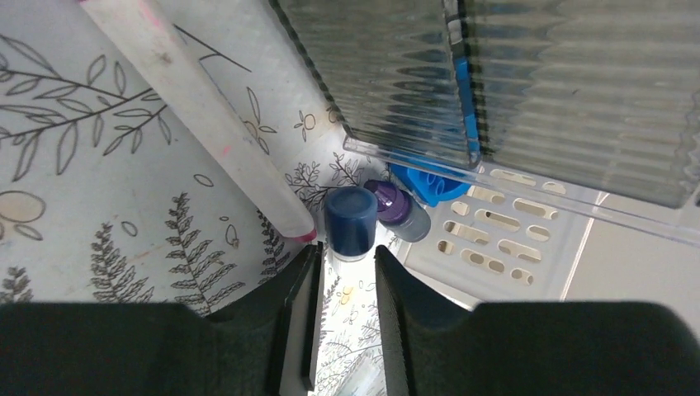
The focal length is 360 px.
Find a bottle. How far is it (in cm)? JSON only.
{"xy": [402, 214], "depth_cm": 17.2}
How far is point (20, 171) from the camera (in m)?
0.070
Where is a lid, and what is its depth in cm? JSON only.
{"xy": [351, 201], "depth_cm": 14.1}
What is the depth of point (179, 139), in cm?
9.3
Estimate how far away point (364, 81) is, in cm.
10.6
